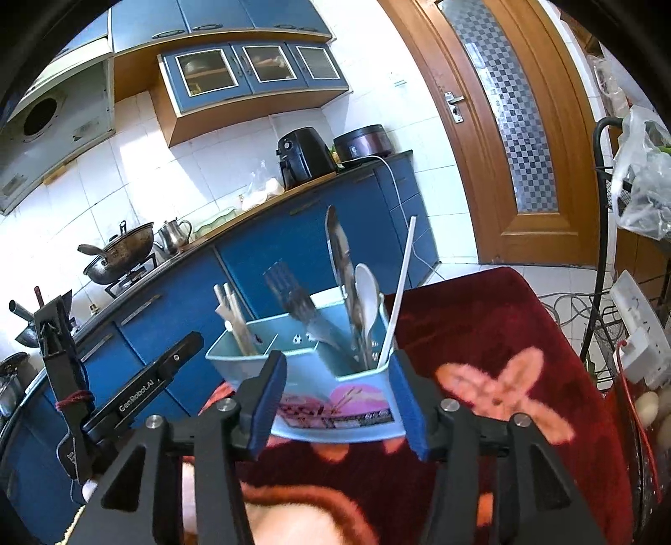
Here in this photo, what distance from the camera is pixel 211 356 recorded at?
254 millimetres

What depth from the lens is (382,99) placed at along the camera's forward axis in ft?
4.008

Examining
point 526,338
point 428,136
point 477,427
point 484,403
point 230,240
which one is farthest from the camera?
point 428,136

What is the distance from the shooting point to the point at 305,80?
1.048 meters

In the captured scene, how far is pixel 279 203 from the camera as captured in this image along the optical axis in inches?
31.83

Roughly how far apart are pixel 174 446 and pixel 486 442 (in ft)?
0.342

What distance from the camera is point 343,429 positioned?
0.791 feet

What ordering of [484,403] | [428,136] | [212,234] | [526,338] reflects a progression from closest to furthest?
[484,403], [526,338], [212,234], [428,136]

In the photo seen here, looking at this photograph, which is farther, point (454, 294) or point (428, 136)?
point (428, 136)

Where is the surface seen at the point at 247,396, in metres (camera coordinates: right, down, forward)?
(-0.033, 0.039, 0.085)

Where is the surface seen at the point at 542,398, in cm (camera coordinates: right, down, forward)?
(21.1, 11.0, 18.3)

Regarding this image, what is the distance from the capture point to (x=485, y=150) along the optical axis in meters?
1.022

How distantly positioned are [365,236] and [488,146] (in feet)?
2.731

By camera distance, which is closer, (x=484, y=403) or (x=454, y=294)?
(x=484, y=403)

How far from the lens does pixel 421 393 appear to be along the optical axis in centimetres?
8.6

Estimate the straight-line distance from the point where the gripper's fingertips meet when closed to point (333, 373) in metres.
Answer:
0.078

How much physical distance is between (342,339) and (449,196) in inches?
56.10

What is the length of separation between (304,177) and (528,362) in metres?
1.153

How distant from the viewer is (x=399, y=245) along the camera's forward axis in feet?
4.340

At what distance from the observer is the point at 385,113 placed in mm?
1273

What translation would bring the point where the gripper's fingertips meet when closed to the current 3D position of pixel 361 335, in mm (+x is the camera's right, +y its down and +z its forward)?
(21, 2, 95)

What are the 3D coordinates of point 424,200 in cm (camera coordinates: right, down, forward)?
(55.5, -57.2, 148.2)

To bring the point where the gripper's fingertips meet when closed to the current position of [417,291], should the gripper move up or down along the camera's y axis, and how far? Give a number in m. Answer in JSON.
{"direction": "up", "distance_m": 0.036}

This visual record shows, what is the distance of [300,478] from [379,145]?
1459mm

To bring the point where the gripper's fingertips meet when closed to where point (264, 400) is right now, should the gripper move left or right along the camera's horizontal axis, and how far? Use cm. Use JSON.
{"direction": "left", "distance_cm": 2.7}

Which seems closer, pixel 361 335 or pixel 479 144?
pixel 361 335

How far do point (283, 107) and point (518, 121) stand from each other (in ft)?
4.259
